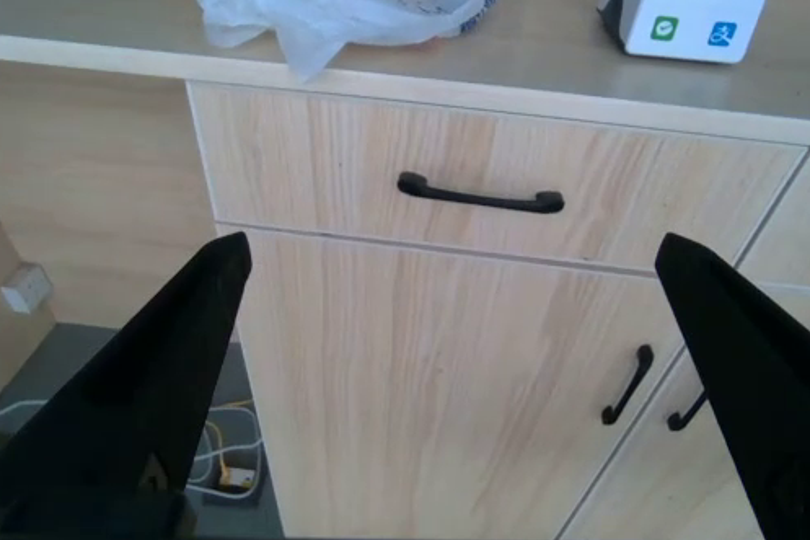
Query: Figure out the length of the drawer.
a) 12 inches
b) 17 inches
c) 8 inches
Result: b)
